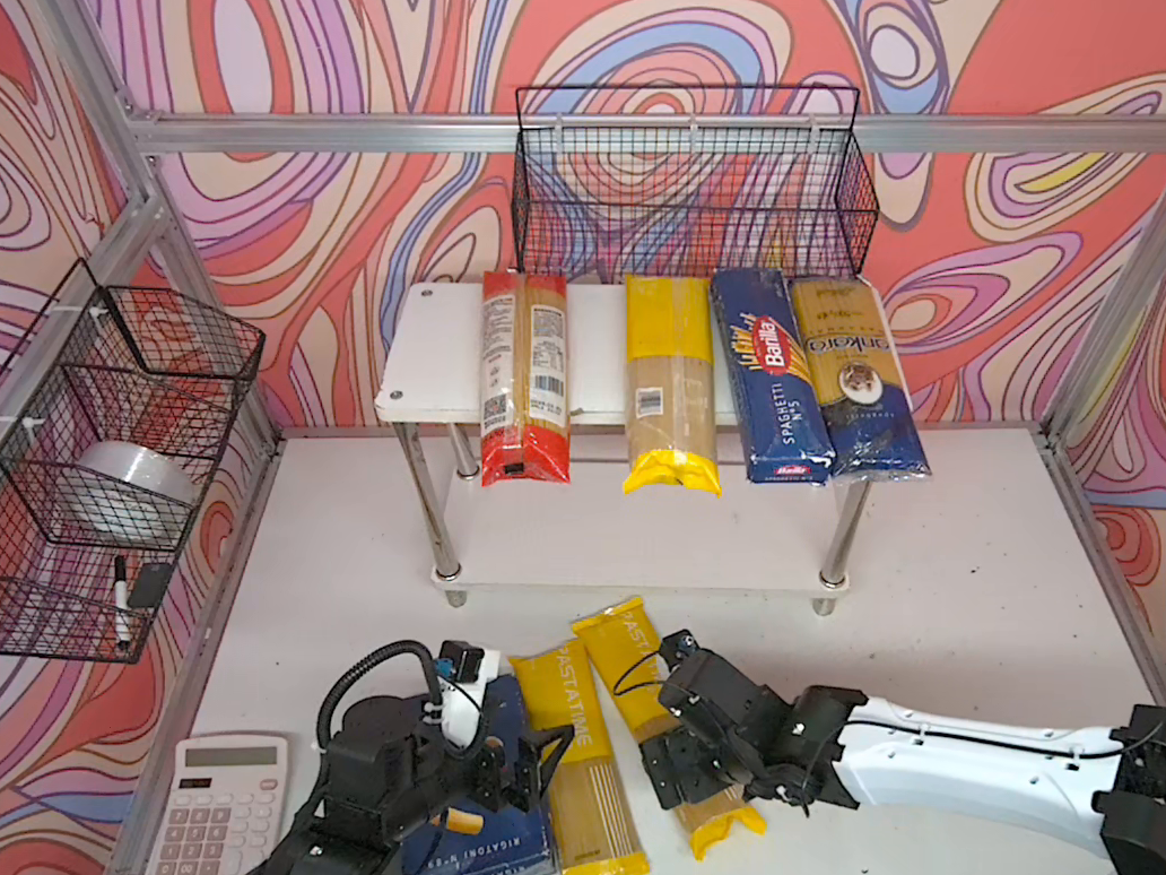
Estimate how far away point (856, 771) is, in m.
0.57
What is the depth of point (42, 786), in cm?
79.0
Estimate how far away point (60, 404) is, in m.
0.77
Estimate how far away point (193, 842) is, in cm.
83.5
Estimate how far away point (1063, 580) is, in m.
1.08
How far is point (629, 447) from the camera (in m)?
0.72
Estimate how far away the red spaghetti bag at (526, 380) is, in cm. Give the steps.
Endpoints: (479, 380), (574, 380)
Actual span ≈ 8.7 cm
Span in the image = 574 - 479 = 95 px
Focal length ≈ 830 px
Distance = focal length · actual span / span in the image = 830 · 8.7 / 95 = 76.0 cm
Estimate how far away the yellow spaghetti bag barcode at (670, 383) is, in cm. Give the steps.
Endpoints: (626, 383), (715, 383)
Actual span ≈ 8.2 cm
Span in the image = 715 - 626 = 89 px
Distance = focal length · actual span / span in the image = 830 · 8.2 / 89 = 76.5 cm
